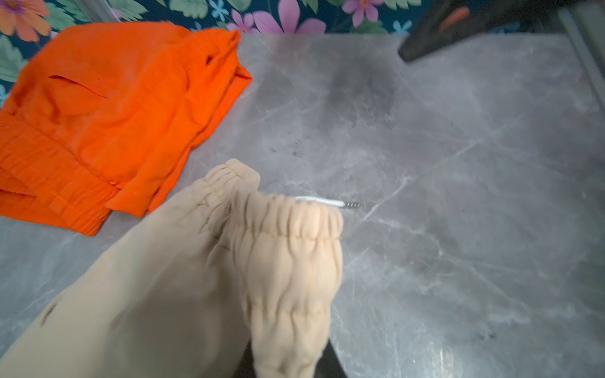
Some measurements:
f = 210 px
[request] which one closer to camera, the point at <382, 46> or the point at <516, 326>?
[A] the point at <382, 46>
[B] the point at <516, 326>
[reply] [B] the point at <516, 326>
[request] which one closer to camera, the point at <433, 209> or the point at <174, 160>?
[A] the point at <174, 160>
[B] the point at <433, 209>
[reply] [B] the point at <433, 209>
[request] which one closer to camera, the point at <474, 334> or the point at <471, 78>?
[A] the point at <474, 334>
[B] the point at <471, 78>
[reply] [A] the point at <474, 334>
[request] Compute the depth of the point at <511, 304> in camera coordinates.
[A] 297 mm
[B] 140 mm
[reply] [B] 140 mm
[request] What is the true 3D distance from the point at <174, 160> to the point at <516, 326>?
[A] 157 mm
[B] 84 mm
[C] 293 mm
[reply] [C] 293 mm
